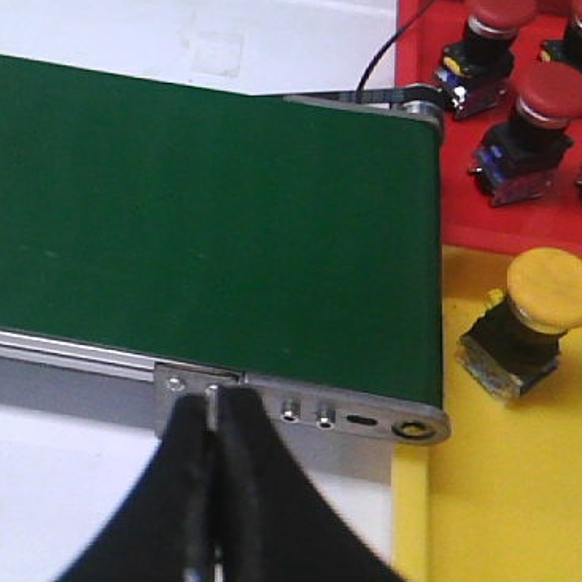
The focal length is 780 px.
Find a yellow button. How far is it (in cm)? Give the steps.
Pixel: (555, 290)
Edge pixels: (534, 249), (573, 327)
Size in pixels = √((573 - 534)² + (327 - 249)²) = 87 px
Actual size ≈ 3.6 cm
Depth = focal length · actual size / size in pixels = 780 · 3.6 / 87 = 32.3 cm
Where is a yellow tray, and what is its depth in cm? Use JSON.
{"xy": [566, 512], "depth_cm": 33.6}
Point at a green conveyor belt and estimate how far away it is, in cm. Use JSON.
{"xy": [156, 218], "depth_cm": 33.8}
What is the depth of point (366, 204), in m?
0.348
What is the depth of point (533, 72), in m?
0.392
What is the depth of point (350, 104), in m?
0.385
